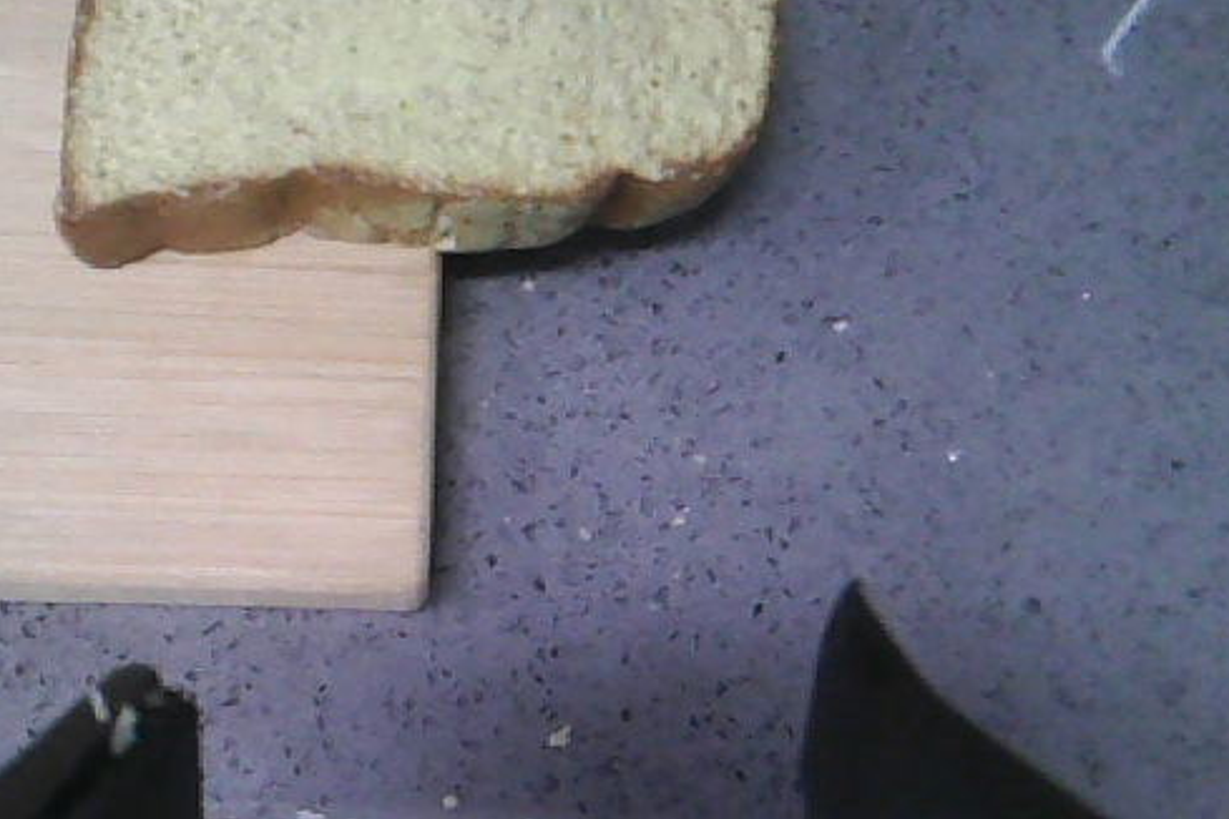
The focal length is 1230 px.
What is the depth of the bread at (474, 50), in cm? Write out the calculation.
Actual size: about 13.7 cm
Endpoints: (74, 50), (770, 50)
Size in pixels = 770 - 74 = 696 px
Depth = focal length * actual size / size in pixels = 1230 * 13.7 / 696 = 24.2 cm
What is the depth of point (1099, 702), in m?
0.232
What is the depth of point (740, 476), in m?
0.246
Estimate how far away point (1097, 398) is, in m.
0.255
